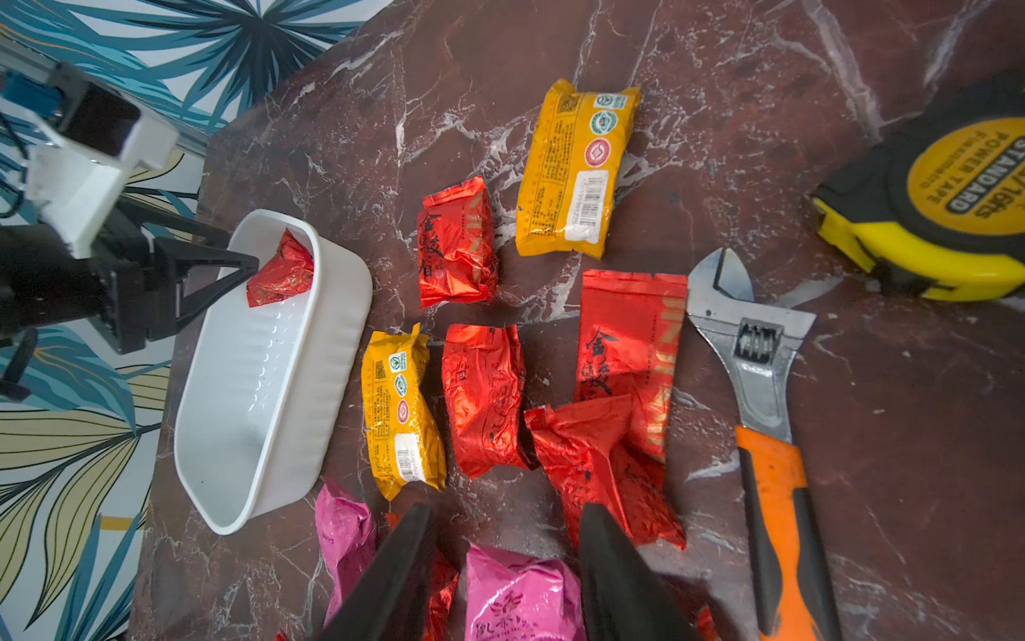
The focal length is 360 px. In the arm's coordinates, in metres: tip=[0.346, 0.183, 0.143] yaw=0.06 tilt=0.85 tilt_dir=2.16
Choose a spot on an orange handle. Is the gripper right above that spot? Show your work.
Orange handle: at (778, 502)
Where the gripper would land: (601, 473)
Gap right in the image ≈ 0.071 m
Gap up in the image ≈ -0.008 m
Image right, in the arm's axes = (cos(yaw), sin(yaw)) = (cos(0.06), sin(0.06)) = (0.998, 0.060)
Image up, in the arm's axes = (-sin(yaw), cos(yaw)) = (-0.060, 0.998)
Move = gap right × image right + gap up × image up = 0.071 × (0.998, 0.060) + (-0.008) × (-0.060, 0.998) = (0.071, -0.004) m
New position = tip + move = (0.346, 0.183) + (0.071, -0.004) = (0.417, 0.179) m
Length of the move = √(0.071² + (-0.004)²) = 0.071 m
Lined up (within 0.02 m)? 0.071 ≥ 0.02, so no
